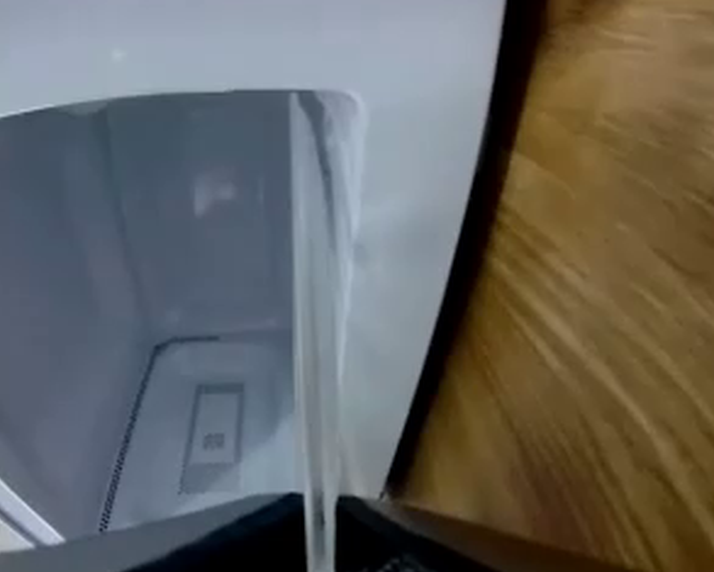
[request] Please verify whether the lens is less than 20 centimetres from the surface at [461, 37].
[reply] Yes
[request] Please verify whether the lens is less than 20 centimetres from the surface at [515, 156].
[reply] Yes
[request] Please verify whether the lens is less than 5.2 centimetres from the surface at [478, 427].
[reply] No
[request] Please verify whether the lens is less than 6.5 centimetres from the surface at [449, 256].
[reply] No
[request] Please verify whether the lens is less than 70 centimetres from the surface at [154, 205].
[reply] Yes
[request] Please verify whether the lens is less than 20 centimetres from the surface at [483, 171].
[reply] Yes
